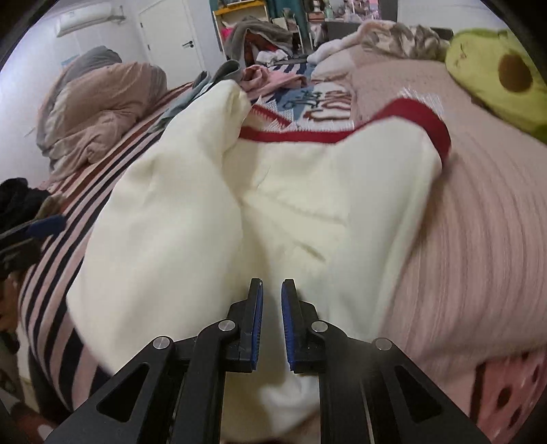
How much extra distance from the camera does the spot at pixel (139, 149) have compared with the spot at pixel (387, 251)?

Around 33.3cm

How much extra distance from the camera does the spot at pixel (347, 116) have compared with the spot at pixel (372, 336)?

Around 23.0cm

How much extra distance from the camera does the spot at pixel (191, 197) have compared with the spot at pixel (188, 303)?

Around 2.7cm

How far apart, point to point, are the spot at pixel (139, 149) and the spot at pixel (188, 303)?

Around 48.5cm

Can you tell if the spot at pixel (262, 386) is more than 4cm away from the camera? Write 1 for yes and 0 for no.

1

Judging from the image, how far is the spot at pixel (387, 251) from the spot at pixel (347, 116)?

Around 32.0cm

